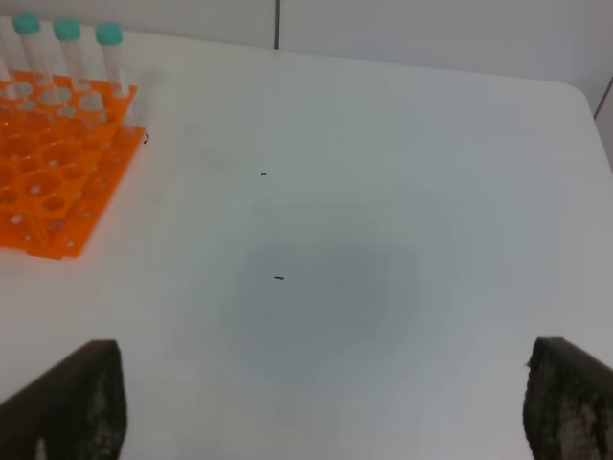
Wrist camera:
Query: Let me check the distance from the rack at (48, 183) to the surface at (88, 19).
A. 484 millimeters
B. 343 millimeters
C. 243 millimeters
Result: B.
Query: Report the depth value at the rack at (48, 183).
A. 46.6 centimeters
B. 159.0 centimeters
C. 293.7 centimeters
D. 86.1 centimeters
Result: A.
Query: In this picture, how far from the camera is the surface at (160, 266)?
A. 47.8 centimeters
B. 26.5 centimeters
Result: A.
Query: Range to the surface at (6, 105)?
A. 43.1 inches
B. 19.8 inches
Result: B.
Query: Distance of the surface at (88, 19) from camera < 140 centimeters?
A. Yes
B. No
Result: A.
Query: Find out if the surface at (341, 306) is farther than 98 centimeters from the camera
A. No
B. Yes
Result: A.
